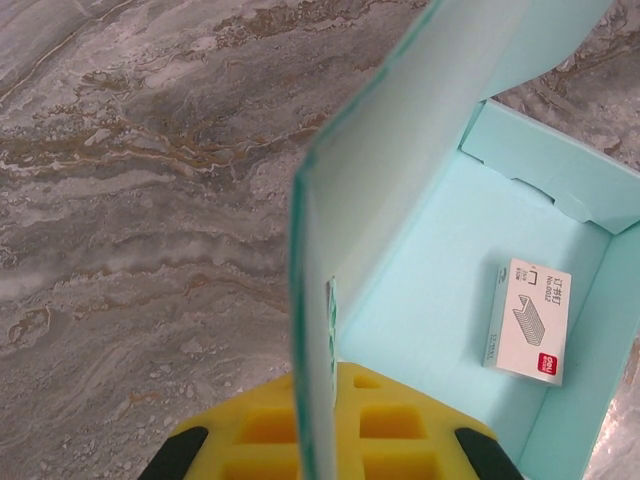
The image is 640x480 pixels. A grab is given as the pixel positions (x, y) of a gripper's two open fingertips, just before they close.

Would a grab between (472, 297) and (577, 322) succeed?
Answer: Yes

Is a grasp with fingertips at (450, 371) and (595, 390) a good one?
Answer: No

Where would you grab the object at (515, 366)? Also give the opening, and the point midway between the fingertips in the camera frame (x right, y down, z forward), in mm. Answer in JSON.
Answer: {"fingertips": [[470, 306], [577, 335]], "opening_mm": 54, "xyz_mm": [100, 40, 197]}

